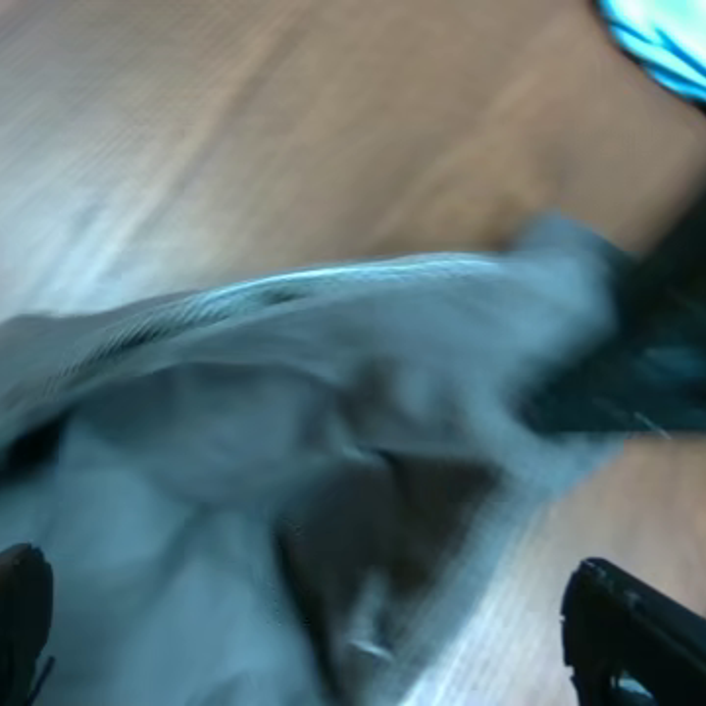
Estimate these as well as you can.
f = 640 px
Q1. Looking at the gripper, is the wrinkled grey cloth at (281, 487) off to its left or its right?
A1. left

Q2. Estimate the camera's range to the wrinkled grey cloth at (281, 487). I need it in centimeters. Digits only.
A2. 34.5

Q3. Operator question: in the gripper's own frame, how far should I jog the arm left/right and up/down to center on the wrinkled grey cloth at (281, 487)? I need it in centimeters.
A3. left 1.7 and down 14.4

